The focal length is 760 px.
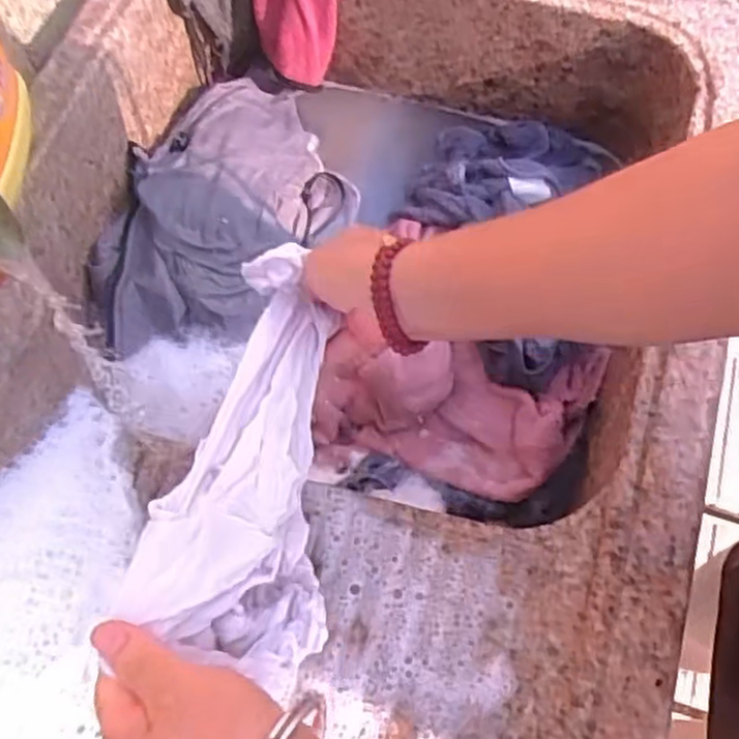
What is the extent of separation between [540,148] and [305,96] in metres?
0.232

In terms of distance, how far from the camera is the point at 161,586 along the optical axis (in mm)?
356

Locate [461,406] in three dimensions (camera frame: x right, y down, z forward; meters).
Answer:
(0.073, 0.029, 0.601)

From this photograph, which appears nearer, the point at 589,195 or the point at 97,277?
the point at 589,195

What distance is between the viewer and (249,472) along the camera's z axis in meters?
0.415

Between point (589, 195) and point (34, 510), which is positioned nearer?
point (589, 195)

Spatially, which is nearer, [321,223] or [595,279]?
[595,279]

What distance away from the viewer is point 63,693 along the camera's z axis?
467mm

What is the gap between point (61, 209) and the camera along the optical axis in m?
0.578

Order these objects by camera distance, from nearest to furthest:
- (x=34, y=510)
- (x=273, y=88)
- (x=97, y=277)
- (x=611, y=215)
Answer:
(x=611, y=215) < (x=34, y=510) < (x=97, y=277) < (x=273, y=88)

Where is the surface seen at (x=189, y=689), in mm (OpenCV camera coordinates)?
(-72, 128, 302)

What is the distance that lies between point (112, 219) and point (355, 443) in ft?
0.933

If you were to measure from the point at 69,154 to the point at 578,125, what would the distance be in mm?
457

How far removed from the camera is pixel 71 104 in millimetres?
558

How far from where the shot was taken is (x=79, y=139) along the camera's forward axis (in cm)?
57.5

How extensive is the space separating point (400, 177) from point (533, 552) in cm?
39.1

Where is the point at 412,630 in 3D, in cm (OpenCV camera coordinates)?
(2.6, 15.8, 45.6)

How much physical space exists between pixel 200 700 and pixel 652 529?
0.901 feet

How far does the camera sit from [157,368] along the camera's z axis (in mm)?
637

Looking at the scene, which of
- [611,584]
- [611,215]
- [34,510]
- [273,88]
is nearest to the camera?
[611,215]

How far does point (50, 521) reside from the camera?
508 mm

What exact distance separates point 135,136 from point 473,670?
50.6 cm

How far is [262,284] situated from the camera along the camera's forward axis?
0.476 meters
